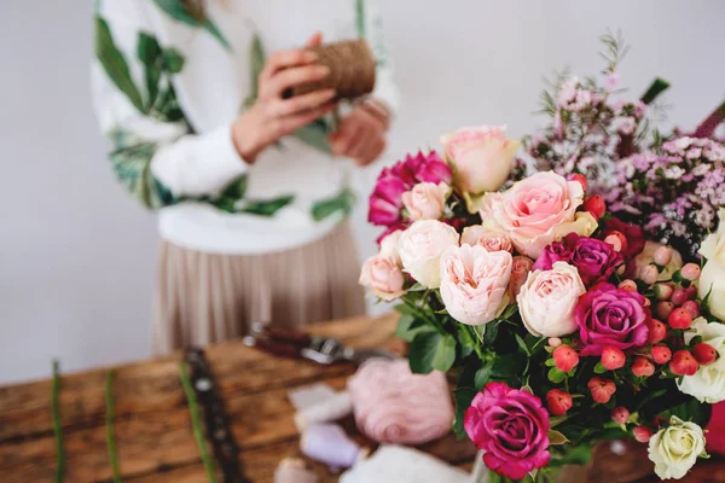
A ruler laid along the scissors at pixel column 308, row 347 would read about 7in.
Of the pink rose at pixel column 537, row 211 and the pink ball of yarn at pixel column 400, row 402, the more remote from the camera is the pink ball of yarn.
The pink ball of yarn at pixel column 400, row 402 has a width of 4in.
The span of the pink rose at pixel column 537, row 211 from edge to edge is 3in.
The pink ball of yarn at pixel column 400, row 402 lies at a distance from the pink rose at pixel column 537, row 211 of about 13in.
